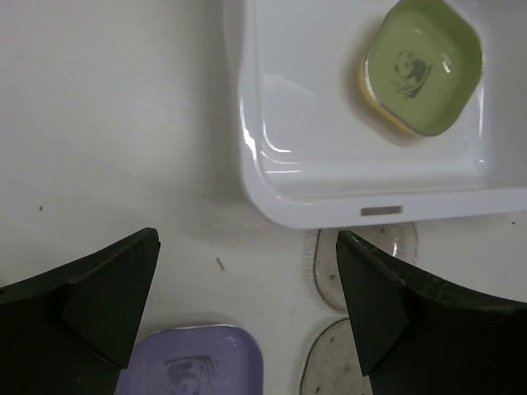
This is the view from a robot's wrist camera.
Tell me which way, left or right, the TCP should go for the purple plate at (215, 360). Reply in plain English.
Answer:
Aligning the TCP with the purple plate at (215, 360) requires a shift to the left.
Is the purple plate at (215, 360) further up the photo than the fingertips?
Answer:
No.
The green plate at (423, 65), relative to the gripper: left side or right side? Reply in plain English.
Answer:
The lateral correction needed for the green plate at (423, 65) is to the right.
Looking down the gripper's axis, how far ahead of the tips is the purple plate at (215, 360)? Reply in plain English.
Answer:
Along where the gripper points, the separation between its tips and the purple plate at (215, 360) is 0.6cm.
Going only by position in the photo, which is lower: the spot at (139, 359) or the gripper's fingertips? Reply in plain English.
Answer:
The spot at (139, 359) is lower in the photo.
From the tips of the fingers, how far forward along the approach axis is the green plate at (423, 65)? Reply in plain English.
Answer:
Projected onto the approach axis, the distance from the fingertips to the green plate at (423, 65) comes to 31.5cm.
